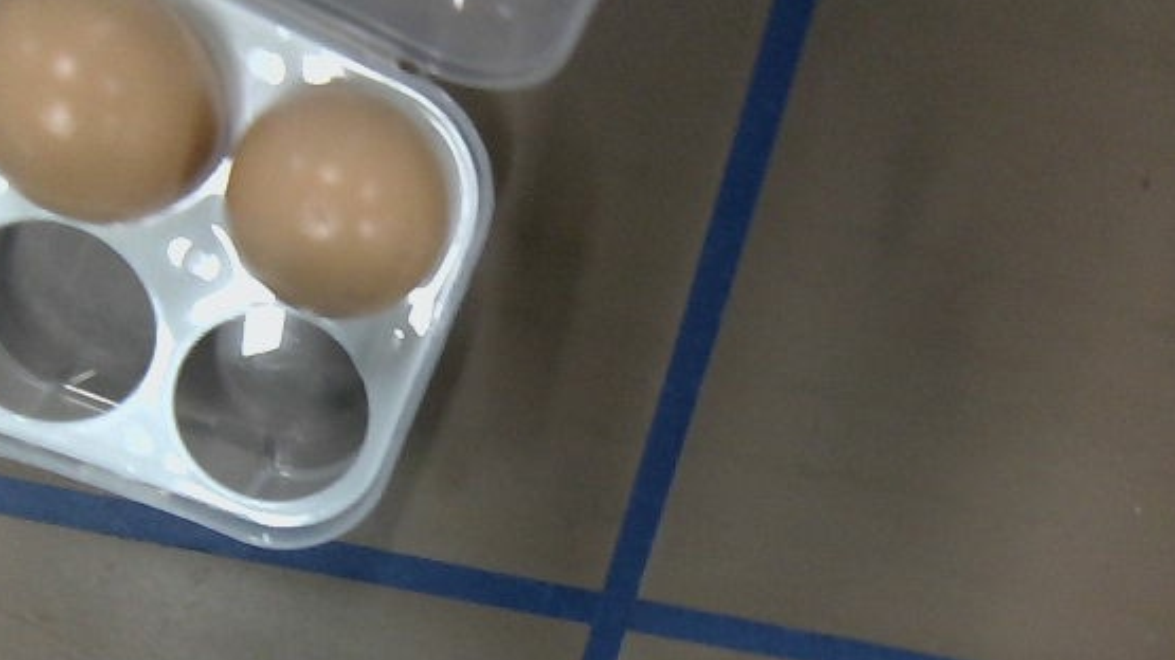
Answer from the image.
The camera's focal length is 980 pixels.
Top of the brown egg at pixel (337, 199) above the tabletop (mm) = 63
